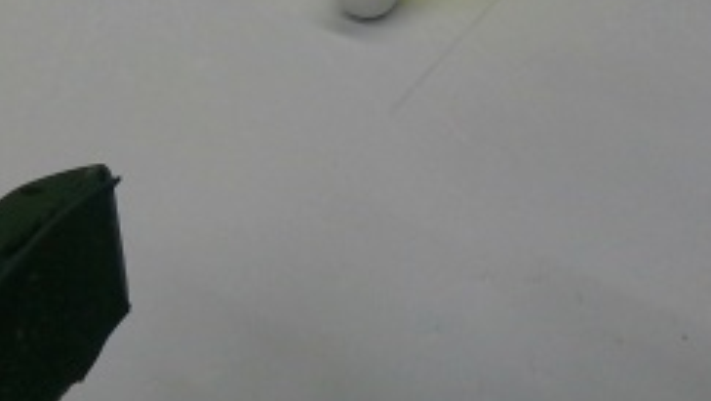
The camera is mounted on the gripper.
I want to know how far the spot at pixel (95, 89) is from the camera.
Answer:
22.3 centimeters from the camera.
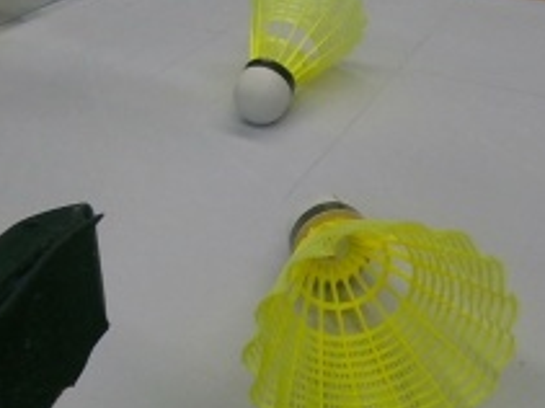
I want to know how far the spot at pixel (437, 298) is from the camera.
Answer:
15.6 centimeters from the camera.
